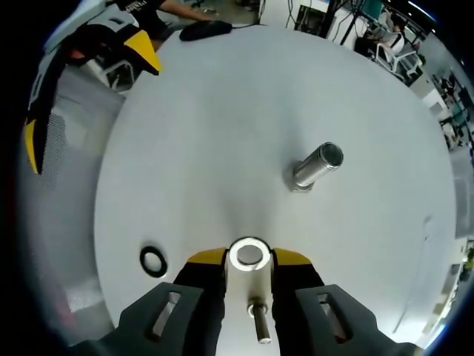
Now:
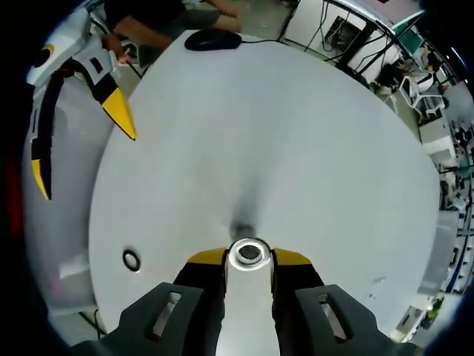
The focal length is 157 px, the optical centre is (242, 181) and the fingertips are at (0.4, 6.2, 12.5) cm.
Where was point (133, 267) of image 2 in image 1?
[156, 271]
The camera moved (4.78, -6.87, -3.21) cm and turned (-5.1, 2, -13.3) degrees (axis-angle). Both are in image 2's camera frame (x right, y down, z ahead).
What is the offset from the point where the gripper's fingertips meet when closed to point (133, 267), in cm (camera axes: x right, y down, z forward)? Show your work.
In image 1: (156, 271)
Lens distortion: too large to triangulate
Depth by eye ≈ 16.4 cm
Right of the camera ≈ -16.2 cm
Down from the camera ≈ 12.8 cm
Offset = (right, down, depth) - fingertips = (-16.2, 12.8, 16.4) - (0.4, 6.2, 12.5) = (-16.6, 6.6, 3.9) cm
Would closing now pinch that exact spot? no
